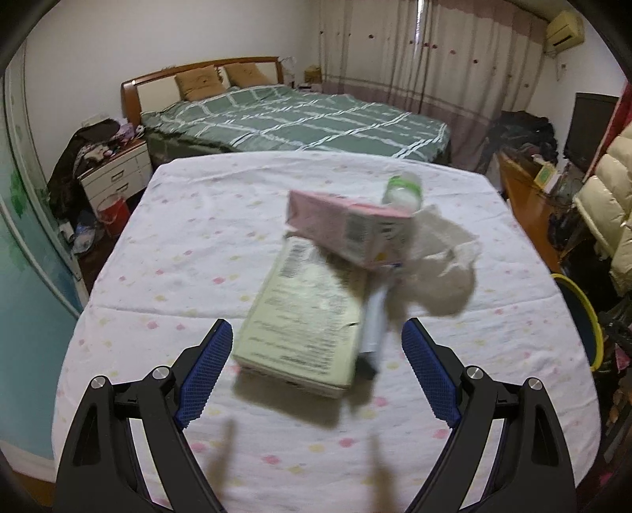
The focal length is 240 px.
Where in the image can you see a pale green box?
(300,316)

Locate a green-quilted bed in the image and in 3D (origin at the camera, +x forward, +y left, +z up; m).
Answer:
[300, 118], at (1.286, 0.081, 0.849)

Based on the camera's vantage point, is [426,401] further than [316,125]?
No

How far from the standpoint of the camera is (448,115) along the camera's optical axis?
212.0 centimetres

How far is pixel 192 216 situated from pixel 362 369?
0.26 m

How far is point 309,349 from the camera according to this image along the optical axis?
0.14 meters

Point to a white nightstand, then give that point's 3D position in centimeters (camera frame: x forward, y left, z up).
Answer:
[114, 178], at (121.7, 140.9, 58.2)

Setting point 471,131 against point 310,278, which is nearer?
point 310,278

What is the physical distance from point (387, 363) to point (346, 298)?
0.06 meters

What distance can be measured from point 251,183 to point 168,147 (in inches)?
54.58

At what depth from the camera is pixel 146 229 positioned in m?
0.26

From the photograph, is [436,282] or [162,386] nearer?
[162,386]

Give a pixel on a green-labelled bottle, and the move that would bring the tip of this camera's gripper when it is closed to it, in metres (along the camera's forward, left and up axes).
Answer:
(403, 191), offset (0.131, -0.104, 0.114)

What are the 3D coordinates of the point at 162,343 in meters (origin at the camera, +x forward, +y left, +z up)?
(0.162, 0.123, -0.068)

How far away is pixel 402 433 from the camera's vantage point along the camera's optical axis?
12.7 cm

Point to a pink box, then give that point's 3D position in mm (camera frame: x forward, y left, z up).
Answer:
[348,229], at (168, -24, 22)

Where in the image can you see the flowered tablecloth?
[189, 276]

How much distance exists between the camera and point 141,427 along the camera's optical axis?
11.1cm

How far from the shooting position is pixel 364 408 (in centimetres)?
14.1

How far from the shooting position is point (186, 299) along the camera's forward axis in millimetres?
194

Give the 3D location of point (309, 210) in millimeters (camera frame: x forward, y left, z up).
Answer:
(210, 3, 44)

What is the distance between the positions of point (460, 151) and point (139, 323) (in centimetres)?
312.2

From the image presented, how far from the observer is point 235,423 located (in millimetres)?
128
